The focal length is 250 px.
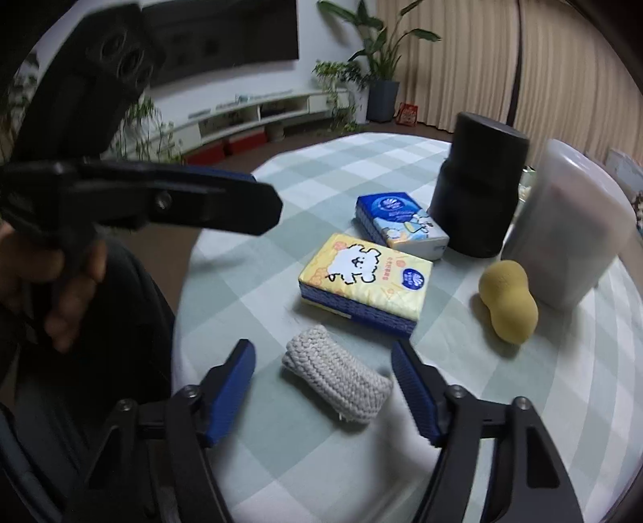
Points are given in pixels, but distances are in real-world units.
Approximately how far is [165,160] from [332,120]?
1632mm

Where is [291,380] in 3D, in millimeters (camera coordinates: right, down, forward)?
(-17, 55, 127)

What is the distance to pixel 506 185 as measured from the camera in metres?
0.143

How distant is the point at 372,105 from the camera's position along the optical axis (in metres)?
2.163

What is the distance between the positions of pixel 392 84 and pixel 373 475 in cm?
300.8

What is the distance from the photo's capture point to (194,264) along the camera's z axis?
0.192m

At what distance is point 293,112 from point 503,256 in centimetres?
210.4

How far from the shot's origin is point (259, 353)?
138 millimetres

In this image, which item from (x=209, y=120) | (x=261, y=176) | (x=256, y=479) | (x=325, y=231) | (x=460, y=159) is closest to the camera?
(x=256, y=479)

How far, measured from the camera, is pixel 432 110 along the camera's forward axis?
87.91 inches

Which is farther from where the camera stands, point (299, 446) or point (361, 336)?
point (361, 336)

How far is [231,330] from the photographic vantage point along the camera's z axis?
14.9 centimetres

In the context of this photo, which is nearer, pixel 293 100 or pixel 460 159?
pixel 460 159

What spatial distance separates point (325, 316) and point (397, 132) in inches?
99.53

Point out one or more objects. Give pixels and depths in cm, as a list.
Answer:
- knitted roll (336, 379): 10.6 cm
- yellow tissue pack (365, 282): 13.8 cm

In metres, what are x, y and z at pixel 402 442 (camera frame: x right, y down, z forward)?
(0.040, 0.082, 0.100)

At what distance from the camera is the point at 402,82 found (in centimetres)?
219.6

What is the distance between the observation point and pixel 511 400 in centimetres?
10.4
